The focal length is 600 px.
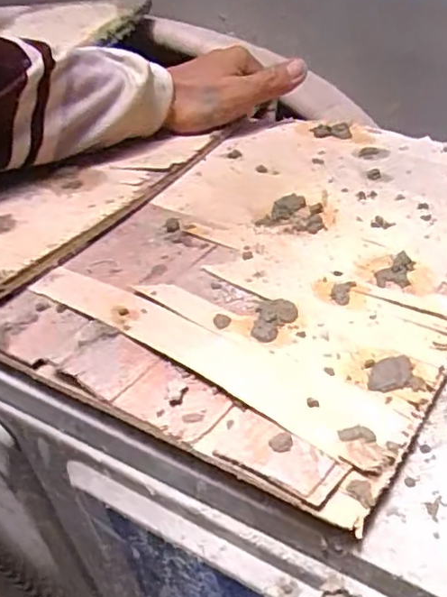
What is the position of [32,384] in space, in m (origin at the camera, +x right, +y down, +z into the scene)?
(-0.094, 0.043, 0.304)

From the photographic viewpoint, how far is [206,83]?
45.3 centimetres

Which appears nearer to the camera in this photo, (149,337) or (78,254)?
(149,337)

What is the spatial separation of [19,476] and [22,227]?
0.494ft

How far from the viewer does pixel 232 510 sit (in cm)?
25.9

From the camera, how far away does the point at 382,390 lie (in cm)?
24.9

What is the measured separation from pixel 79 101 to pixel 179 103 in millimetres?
76

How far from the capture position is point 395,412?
24.1cm

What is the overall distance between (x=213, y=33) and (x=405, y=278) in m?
0.437

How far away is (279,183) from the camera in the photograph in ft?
1.334

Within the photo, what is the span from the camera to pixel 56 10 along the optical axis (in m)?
0.660

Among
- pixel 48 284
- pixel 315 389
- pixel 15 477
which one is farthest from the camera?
pixel 15 477

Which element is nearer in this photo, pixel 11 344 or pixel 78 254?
pixel 11 344

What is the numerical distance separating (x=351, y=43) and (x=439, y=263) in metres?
0.472

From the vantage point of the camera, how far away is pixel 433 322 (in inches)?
11.00

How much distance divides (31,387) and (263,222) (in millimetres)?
163

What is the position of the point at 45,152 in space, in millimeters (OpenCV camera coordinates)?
(-120, -99, 417)

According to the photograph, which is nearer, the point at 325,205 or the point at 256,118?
the point at 325,205

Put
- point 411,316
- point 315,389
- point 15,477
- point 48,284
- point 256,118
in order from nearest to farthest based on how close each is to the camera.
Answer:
point 315,389, point 411,316, point 48,284, point 15,477, point 256,118

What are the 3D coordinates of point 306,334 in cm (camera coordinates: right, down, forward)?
(4.0, 1.7, 28.1)

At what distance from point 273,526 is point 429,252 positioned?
0.171m

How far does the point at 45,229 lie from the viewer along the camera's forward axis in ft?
1.200

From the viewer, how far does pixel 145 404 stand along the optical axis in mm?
257
